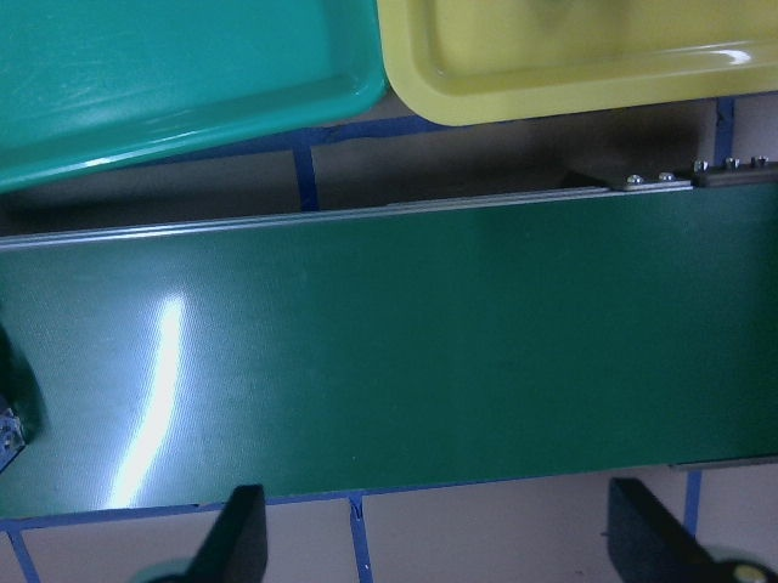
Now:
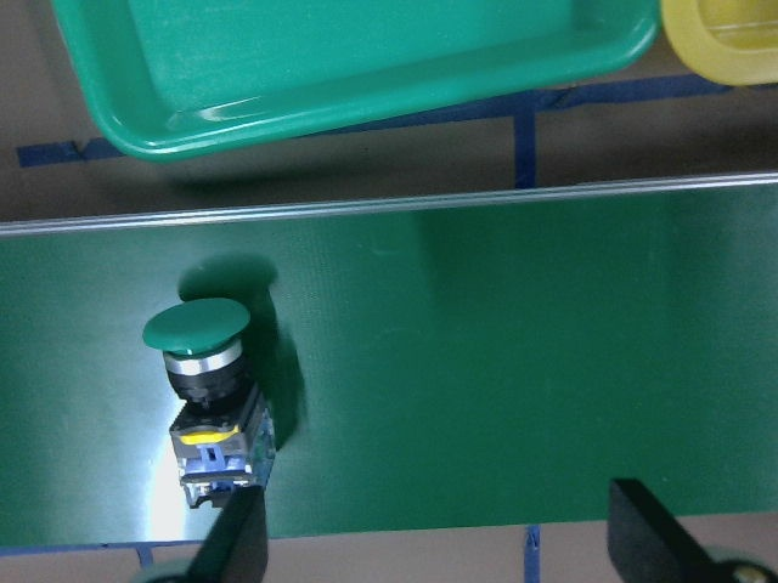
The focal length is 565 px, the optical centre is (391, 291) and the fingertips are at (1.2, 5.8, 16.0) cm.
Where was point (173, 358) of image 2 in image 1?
out of view
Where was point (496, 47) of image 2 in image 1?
[267, 94]
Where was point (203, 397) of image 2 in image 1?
out of view
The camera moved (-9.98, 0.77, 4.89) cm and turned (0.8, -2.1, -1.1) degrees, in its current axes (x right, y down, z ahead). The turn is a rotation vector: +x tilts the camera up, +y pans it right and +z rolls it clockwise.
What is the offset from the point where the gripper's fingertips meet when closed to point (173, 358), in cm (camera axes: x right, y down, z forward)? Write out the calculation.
In image 1: out of view, so can't triangulate
Depth by eye: about 20.8 cm
Right of the camera = (x - centre x) * depth / focal length = (173 - 391) * 20.8 / 565 = -8.0 cm
Down from the camera = (y - centre y) * depth / focal length = (358 - 291) * 20.8 / 565 = 2.5 cm
From the fingertips = (right, down, depth) - fingertips = (-8.0, 2.5, 20.8) - (1.2, 5.8, 16.0) = (-9.2, -3.3, 4.8) cm
Between the fingers? no
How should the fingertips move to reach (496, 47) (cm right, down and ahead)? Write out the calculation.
In image 1: (267, 94)
Lens distortion: small
With the camera's turn undone = (267, 94) rotated by (-0.8, 2.1, 1.1) degrees = (293, 102)
Parallax in x = 293 - 496 = -203 px
Pixels from centre = 293 - 391 = -98 px
Depth = (focal length * move right - pixels from centre * move ahead) / parallax = (565 * (-9.98) - (-98) * 4.89) / (-203) = (-5638.7 - (-479.22)) / (-203) = -5159.48 / (-203) = 25.4 cm
Right of the camera = (x - centre x) * depth / focal length = (496 - 391) * 25.4 / 565 = 4.7 cm
Down from the camera = (y - centre y) * depth / focal length = (47 - 291) * 25.4 / 565 = -11.0 cm
From the fingertips = (right, down, depth) - fingertips = (4.7, -11.0, 25.4) - (1.2, 5.8, 16.0) = (3.5, -16.8, 9.4) cm
Between the fingers? no
